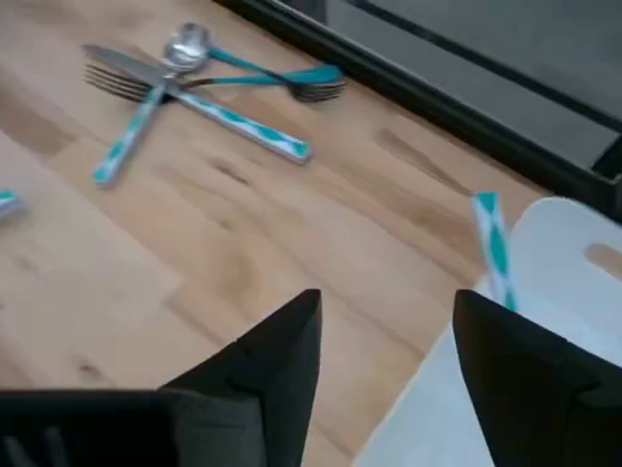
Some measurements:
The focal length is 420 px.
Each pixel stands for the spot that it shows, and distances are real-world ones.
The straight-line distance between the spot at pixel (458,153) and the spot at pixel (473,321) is 11 inches.
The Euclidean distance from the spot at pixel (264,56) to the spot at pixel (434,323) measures 11 inches.
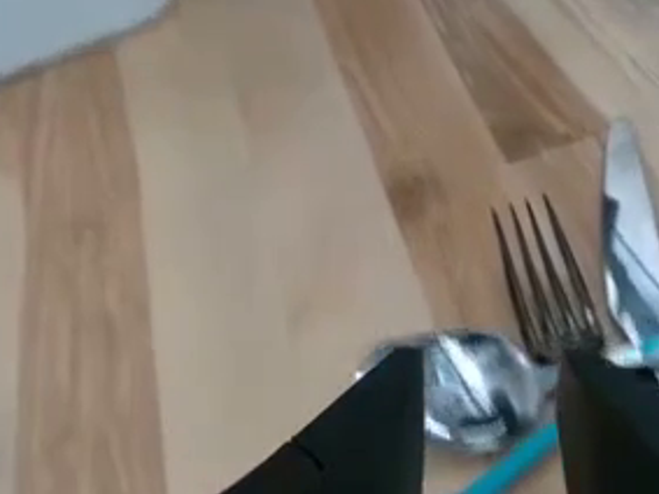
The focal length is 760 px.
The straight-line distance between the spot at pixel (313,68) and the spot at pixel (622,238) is 6 inches.
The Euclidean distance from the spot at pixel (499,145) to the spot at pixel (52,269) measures 7 inches.
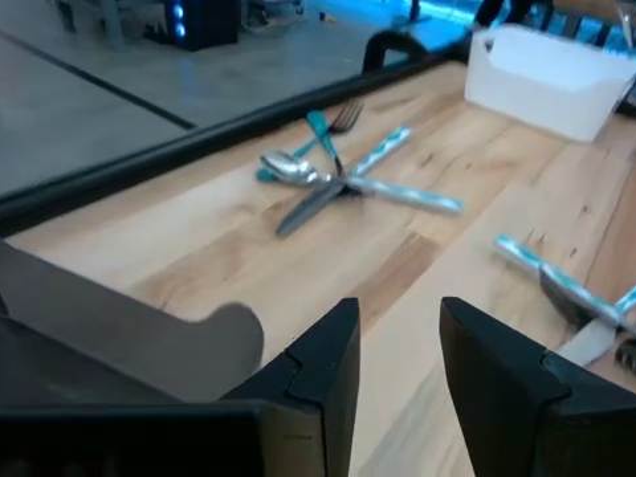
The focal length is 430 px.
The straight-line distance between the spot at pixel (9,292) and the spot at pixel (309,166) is 9 inches.
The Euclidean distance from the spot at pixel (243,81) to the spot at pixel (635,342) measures 118 inches.
